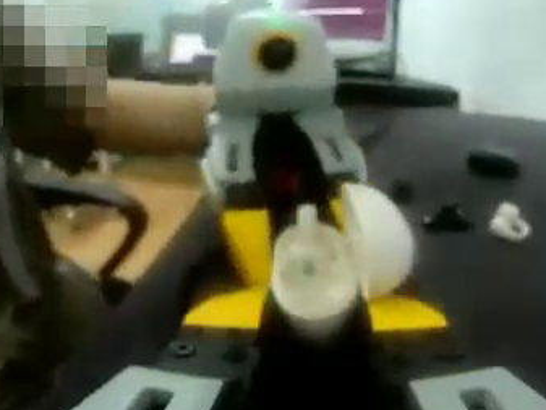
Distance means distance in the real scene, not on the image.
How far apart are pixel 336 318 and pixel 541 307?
10.8 centimetres

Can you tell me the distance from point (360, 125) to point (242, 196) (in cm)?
39.2

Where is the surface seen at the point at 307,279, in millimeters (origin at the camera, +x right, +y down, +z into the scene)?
(11, 25, 113)

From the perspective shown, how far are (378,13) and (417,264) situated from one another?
0.69 metres

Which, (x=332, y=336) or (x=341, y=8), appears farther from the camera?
(x=341, y=8)

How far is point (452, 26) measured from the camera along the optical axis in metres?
1.24

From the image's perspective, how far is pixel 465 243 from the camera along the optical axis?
0.18 meters

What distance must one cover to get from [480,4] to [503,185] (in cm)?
115.7

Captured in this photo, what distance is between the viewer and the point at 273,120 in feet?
0.74

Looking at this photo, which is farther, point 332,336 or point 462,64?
point 462,64

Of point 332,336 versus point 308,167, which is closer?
point 332,336

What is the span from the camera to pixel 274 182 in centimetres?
20.0

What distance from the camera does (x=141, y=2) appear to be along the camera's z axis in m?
2.33

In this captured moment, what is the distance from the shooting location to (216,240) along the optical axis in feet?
0.66

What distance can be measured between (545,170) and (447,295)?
28.5 cm

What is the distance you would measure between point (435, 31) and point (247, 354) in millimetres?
1861

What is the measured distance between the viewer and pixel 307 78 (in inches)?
7.85

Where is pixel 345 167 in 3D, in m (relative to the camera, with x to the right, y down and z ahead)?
(0.042, -0.021, 0.194)

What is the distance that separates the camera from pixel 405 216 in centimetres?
22.5

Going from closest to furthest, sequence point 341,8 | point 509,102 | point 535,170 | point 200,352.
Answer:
point 200,352
point 535,170
point 341,8
point 509,102

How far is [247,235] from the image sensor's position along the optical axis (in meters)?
0.16

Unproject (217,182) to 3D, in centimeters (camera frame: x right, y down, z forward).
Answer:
(-3.0, -1.2, 18.6)

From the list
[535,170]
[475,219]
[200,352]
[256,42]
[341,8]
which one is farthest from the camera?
[341,8]
